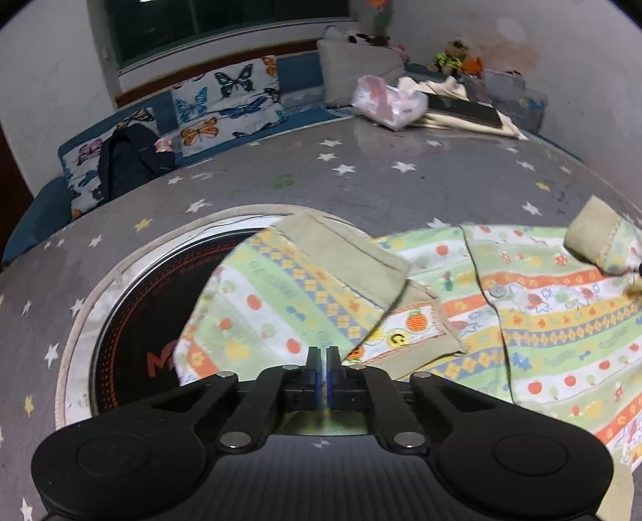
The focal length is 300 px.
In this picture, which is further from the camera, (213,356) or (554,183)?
(554,183)

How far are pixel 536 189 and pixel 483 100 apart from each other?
1.35 m

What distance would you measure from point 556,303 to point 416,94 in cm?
37.9

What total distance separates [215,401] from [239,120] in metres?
1.64

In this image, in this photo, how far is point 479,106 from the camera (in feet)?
1.41

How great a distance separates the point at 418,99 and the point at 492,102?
1.22 meters

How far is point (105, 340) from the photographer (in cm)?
20.5

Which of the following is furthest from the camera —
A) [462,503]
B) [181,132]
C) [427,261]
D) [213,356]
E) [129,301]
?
[181,132]

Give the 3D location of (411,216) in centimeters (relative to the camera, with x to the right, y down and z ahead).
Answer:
(8.1, -6.0, 26.1)

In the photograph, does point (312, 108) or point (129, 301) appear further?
point (312, 108)

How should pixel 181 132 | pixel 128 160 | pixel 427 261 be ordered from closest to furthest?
1. pixel 427 261
2. pixel 128 160
3. pixel 181 132

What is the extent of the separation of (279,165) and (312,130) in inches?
5.38

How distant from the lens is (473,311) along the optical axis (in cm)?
17.6

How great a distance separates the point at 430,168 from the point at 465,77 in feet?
4.72

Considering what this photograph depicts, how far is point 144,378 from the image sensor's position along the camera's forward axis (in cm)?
18.0

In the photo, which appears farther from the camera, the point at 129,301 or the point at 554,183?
the point at 554,183

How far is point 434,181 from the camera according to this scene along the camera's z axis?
0.30m

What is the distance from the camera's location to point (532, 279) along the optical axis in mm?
185

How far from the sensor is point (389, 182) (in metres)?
0.31

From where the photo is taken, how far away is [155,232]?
29.7cm

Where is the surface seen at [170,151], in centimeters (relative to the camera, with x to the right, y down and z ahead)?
(-65.6, -55.8, 107.4)

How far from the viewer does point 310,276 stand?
18.1 centimetres

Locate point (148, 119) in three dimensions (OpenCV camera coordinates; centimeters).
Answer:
(-94.5, -87.8, 123.7)
